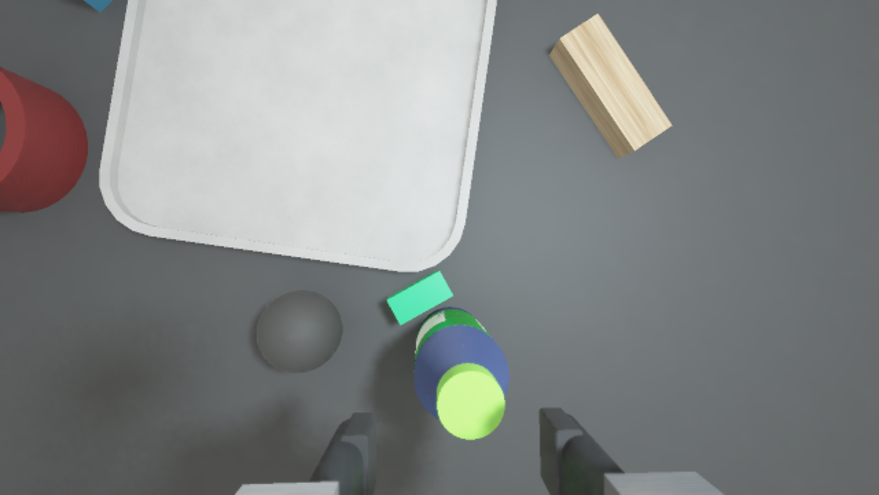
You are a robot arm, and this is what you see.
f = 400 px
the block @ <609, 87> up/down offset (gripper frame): Up: 19.6 cm
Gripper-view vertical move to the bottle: Up
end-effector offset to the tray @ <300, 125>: Left: 11.0 cm; up: 17.1 cm; forward: 15.9 cm
